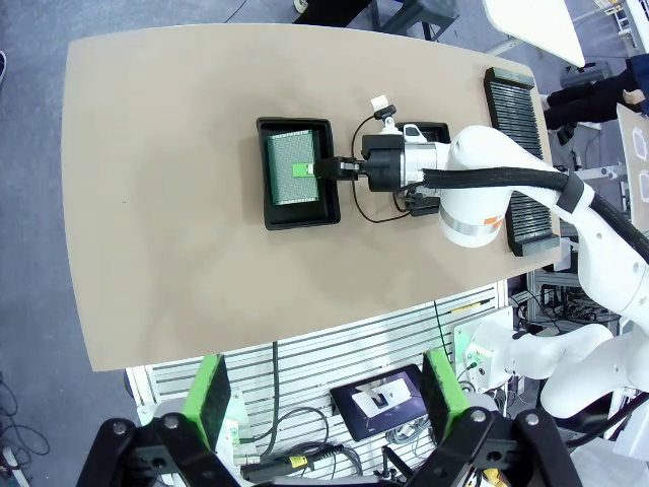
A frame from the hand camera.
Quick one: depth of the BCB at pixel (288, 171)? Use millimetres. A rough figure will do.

606

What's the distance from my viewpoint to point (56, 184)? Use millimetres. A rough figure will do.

1178

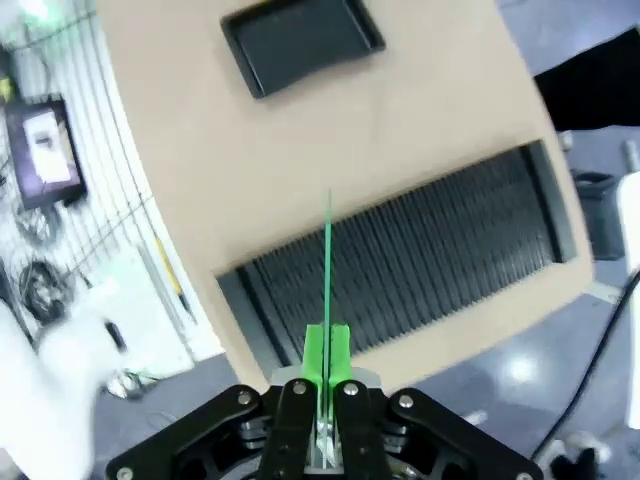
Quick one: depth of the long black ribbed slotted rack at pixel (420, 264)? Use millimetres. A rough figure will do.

459

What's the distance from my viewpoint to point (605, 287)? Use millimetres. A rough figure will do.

670

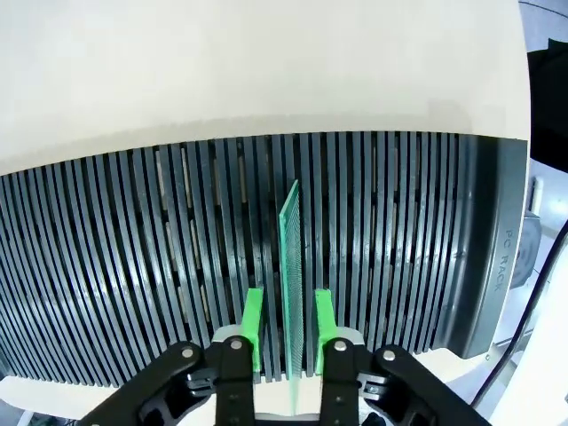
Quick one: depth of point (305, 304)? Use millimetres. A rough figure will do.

207

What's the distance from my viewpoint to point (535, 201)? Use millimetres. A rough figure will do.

1233

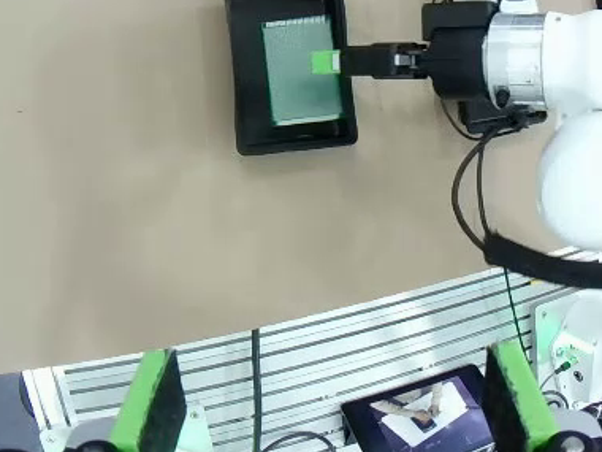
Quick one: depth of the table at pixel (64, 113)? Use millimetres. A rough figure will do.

560

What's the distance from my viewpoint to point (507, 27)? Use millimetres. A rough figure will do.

432

